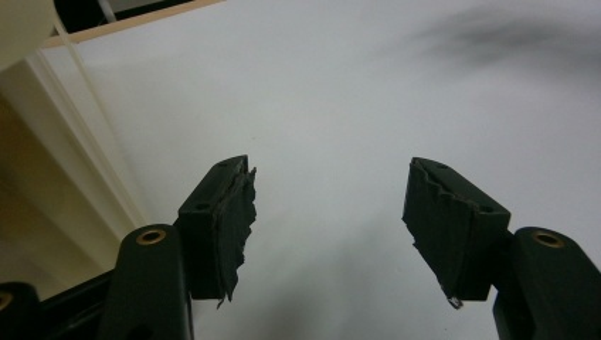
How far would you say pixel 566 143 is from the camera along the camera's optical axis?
226 millimetres

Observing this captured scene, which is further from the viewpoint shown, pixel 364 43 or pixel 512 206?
pixel 364 43

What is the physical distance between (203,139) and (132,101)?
3.84 inches

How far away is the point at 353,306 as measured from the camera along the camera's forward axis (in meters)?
0.155

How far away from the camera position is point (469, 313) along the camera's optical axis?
0.492ft

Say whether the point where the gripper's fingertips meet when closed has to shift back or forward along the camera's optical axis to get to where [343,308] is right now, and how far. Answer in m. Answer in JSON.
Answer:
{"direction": "forward", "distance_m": 0.041}

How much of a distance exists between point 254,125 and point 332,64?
118 millimetres

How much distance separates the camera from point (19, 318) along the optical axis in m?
0.050

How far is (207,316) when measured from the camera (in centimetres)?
15.3

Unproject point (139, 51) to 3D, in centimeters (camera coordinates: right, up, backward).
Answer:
(-18.6, 13.7, -35.2)

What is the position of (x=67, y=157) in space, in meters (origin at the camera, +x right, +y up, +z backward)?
(-0.051, 0.003, -0.067)

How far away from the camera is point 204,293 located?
0.252 ft

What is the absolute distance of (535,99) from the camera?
10.39 inches

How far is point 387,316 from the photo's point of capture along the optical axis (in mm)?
151

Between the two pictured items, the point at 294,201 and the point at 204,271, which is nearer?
the point at 204,271

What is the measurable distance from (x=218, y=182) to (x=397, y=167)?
0.521 feet

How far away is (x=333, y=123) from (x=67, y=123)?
0.661ft

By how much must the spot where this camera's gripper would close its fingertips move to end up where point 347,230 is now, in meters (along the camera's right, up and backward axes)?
(0.019, -0.028, -0.071)

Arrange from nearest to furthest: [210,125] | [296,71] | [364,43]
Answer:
1. [210,125]
2. [296,71]
3. [364,43]

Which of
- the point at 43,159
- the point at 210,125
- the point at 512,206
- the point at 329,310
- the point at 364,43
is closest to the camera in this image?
the point at 43,159

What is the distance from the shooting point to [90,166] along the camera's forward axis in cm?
7.5

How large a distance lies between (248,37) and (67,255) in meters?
0.343

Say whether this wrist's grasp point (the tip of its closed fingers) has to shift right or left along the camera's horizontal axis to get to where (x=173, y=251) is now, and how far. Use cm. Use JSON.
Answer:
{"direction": "left", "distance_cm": 3.6}

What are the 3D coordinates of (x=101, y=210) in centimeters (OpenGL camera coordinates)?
(-5.1, -1.0, -7.9)

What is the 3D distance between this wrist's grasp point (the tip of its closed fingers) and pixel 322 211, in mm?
82

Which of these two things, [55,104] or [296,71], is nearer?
[55,104]

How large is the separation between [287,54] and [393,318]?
27.7cm
